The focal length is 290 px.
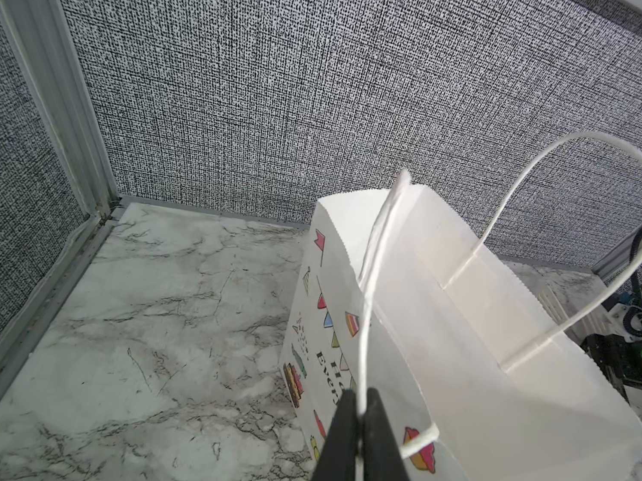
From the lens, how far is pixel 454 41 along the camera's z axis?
1.252 feet

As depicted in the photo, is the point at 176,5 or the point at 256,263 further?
the point at 256,263

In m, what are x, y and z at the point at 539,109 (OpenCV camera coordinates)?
(0.370, -0.207, 0.441)

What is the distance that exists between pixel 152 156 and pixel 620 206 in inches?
37.89

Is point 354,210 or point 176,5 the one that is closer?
point 354,210

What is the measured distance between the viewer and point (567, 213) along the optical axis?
58.8 cm

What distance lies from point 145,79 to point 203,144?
0.104 meters

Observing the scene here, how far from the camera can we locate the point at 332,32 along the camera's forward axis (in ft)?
1.250

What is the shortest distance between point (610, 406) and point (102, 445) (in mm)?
427

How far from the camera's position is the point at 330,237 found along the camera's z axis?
189 millimetres

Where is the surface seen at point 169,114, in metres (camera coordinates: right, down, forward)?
(-0.223, -0.177, 0.457)

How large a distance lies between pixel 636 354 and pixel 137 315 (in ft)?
1.930

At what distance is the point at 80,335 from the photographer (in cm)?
36.9

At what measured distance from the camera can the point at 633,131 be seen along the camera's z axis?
0.464 meters

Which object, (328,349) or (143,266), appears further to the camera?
(143,266)

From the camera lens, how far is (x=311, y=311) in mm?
240

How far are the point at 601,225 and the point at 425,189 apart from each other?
689 millimetres

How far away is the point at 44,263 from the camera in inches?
18.09

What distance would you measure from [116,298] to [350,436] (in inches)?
16.96

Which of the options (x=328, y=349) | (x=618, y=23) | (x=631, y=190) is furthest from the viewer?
(x=631, y=190)

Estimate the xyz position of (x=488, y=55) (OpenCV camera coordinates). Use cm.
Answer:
(24.6, -25.5, 39.2)

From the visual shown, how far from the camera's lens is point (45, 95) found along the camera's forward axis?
1.313 ft

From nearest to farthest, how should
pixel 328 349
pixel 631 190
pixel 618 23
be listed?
pixel 328 349 → pixel 618 23 → pixel 631 190
